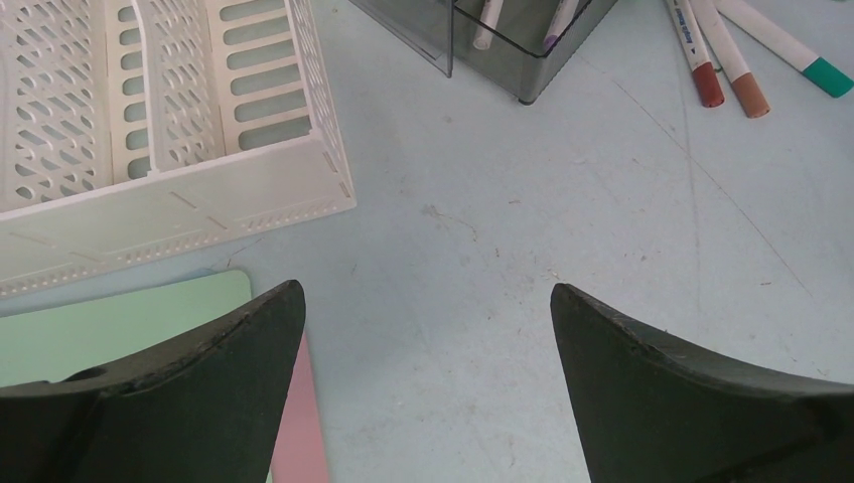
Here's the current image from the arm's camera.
The pink sheet at x=297, y=462 left of the gripper? Answer: yes
lateral delta fingertips to the teal-capped marker at x=826, y=75 Answer: right 11.1 in
tcp to the teal-capped marker at x=826, y=75 along the approach axis, how far Answer: 7.9 in
